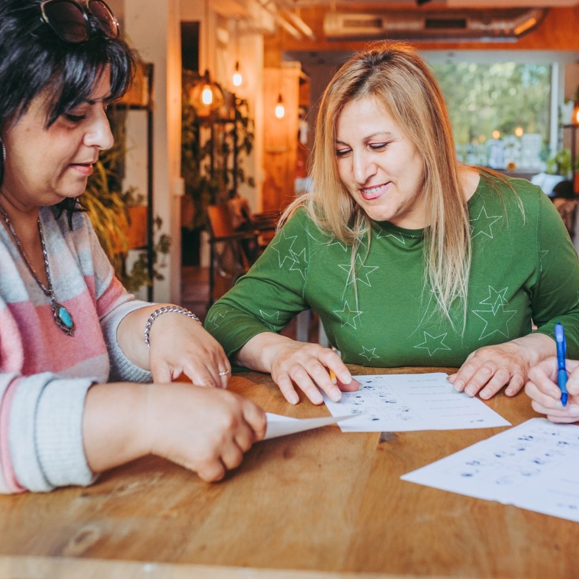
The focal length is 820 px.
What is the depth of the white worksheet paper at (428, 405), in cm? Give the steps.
Opposite edges: (325, 397), (509, 424)
Real size ≈ 33.7 cm
Apparent size = sqrt((509 - 325)^2 + (424 - 397)^2) = 186 px
Depth = focal length * real size / apparent size = 820 * 33.7 / 186 = 148.6 cm
